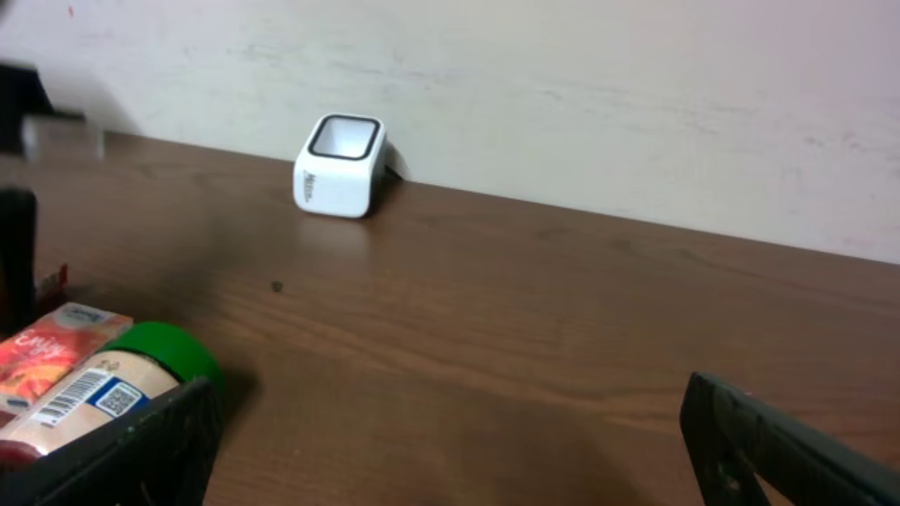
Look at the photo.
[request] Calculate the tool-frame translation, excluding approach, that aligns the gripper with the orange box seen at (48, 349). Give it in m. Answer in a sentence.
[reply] It's 0.25 metres left and 0.10 metres down.
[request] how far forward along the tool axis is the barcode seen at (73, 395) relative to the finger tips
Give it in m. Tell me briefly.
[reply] 0.09 metres.
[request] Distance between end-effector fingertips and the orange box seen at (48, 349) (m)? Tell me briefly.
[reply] approx 0.31 metres
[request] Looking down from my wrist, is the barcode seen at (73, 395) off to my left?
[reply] yes
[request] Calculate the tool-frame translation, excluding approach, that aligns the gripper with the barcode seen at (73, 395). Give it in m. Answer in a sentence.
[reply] Move 0.17 metres left and 0.07 metres down.
